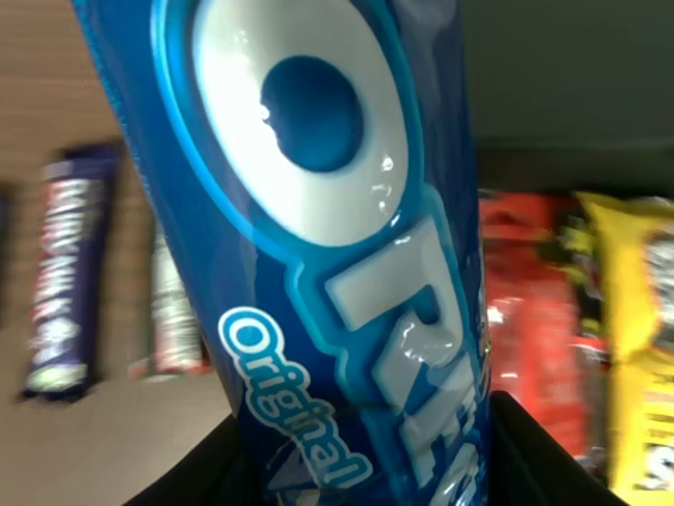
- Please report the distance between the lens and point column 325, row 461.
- 6.7 cm
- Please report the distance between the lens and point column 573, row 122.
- 18.8 cm
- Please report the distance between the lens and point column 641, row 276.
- 19.6 cm
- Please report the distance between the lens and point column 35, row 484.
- 25.8 cm
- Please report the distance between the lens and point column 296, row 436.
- 6.6 cm
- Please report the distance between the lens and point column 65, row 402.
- 26.2 cm
